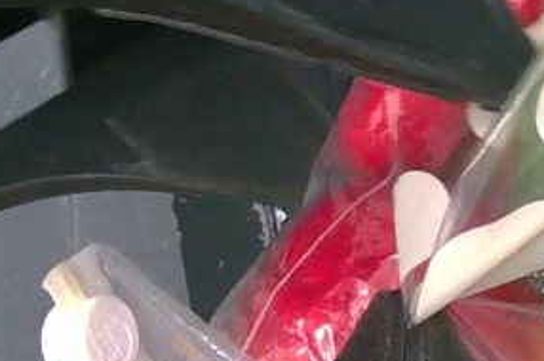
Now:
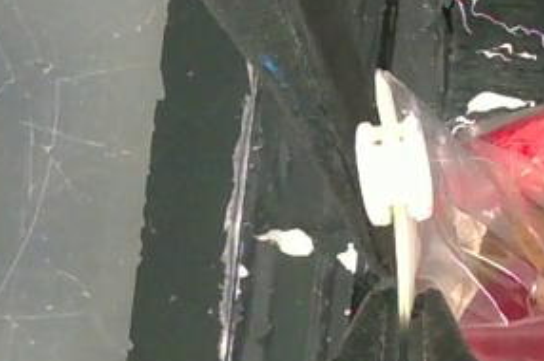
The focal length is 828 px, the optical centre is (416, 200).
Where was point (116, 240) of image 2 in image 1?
[155, 222]
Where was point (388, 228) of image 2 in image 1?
moved
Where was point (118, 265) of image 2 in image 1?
[164, 246]
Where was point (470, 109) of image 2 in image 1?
out of view
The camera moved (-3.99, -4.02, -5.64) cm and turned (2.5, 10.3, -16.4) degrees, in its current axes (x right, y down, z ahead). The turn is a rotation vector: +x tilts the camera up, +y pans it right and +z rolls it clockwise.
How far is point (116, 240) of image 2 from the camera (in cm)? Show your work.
Same point in image 1: (155, 222)
Lens distortion: small
With the camera's turn undone = (155, 222) rotated by (-2.5, -10.3, 16.4) degrees = (-19, 158)
Parallax in x = -19 - 116 = -135 px
Pixels from centre = -19 - 416 = -435 px
Depth = (focal length * move right - pixels from centre * move ahead) / parallax = (828 * (-3.99) - (-435) * (-5.64)) / (-135) = (-3303.72 - 2453.4) / (-135) = -5757.12 / (-135) = 42.6 cm
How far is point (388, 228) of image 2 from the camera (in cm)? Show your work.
Same point in image 1: it moved, so can't triangulate
Depth ≈ 14.9 cm
